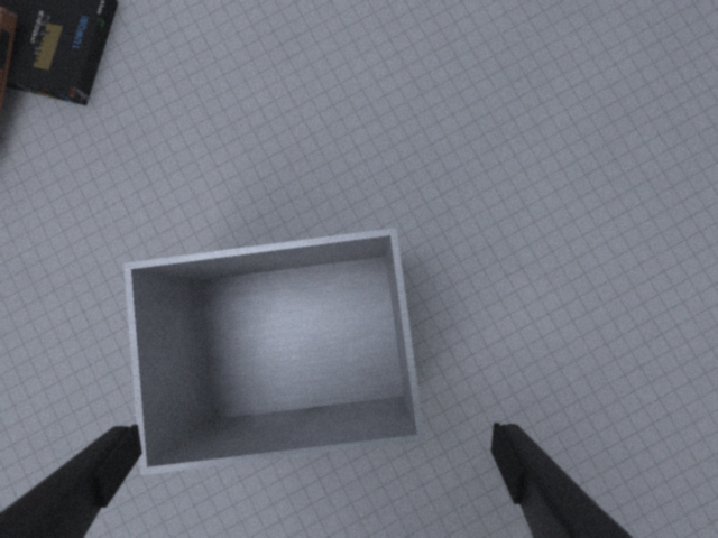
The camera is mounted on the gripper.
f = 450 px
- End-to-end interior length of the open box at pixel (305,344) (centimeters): 11
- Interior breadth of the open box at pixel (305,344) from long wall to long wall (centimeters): 8
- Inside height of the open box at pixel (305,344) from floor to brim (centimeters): 8
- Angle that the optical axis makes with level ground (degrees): 85
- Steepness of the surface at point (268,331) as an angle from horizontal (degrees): 0
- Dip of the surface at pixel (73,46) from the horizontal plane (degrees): 0
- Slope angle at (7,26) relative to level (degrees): 90
